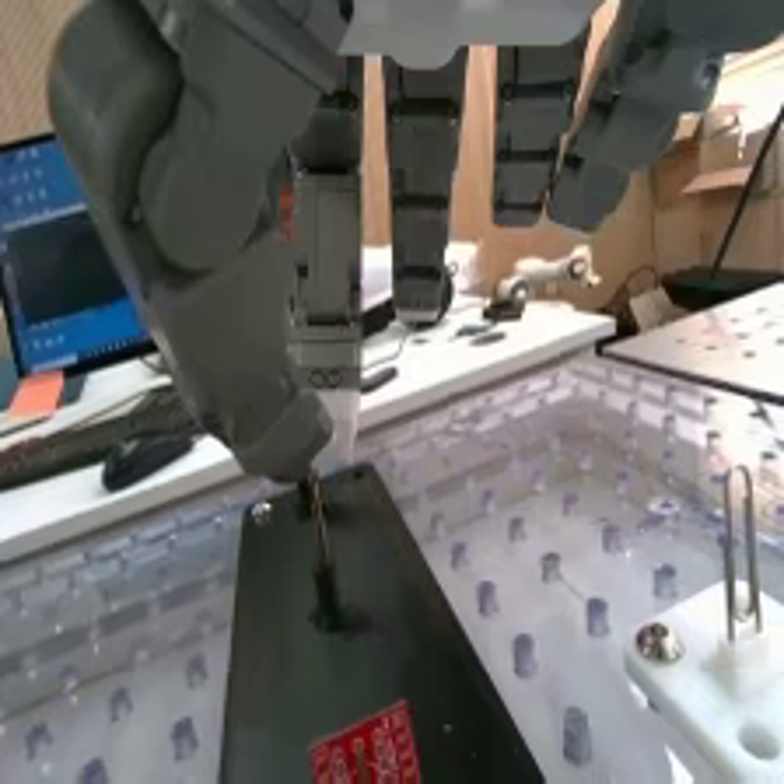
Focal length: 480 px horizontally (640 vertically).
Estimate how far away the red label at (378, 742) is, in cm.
8.8
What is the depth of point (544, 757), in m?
0.110
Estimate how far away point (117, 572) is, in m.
0.238
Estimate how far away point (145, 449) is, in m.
0.577
